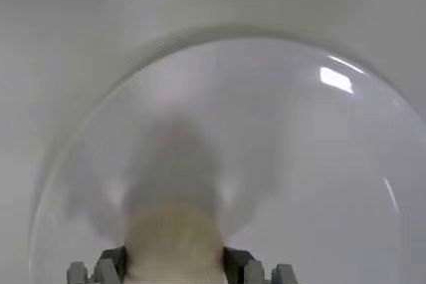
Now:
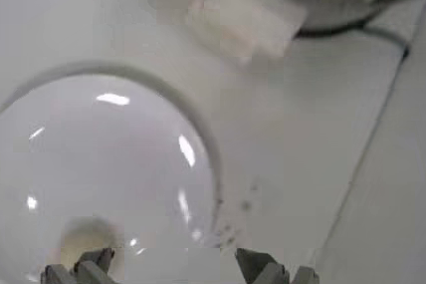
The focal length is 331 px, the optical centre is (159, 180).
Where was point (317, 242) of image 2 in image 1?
out of view
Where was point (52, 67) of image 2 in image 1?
[87, 84]
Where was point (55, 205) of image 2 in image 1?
out of view
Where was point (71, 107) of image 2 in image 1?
[146, 131]
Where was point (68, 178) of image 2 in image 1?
hidden
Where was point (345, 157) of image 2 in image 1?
out of view
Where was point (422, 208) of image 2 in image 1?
out of view
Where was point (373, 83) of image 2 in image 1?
out of view
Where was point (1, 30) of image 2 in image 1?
out of view
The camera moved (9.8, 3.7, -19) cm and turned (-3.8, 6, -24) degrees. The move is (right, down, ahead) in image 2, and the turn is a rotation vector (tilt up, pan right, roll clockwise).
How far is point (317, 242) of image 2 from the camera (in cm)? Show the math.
Match in image 1: out of view, so can't triangulate
Depth ≈ 51.9 cm
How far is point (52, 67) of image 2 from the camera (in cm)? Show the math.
Match in image 1: (87, 84)
Lens distortion: small
Without the rotation = (87, 84) rotated by (3.8, -6, 24) degrees = (101, 28)
Parallax in x = 101 − 52 = 49 px
Pixels from centre = 101 − 159 = -58 px
Depth = (focal length × move right − pixels from centre × move ahead) ÷ parallax = (331 × 9.8 − (-58) × (-19)) ÷ 49 = (3243.8 − 1102) ÷ 49 = 2141.8 ÷ 49 = 43.7 cm
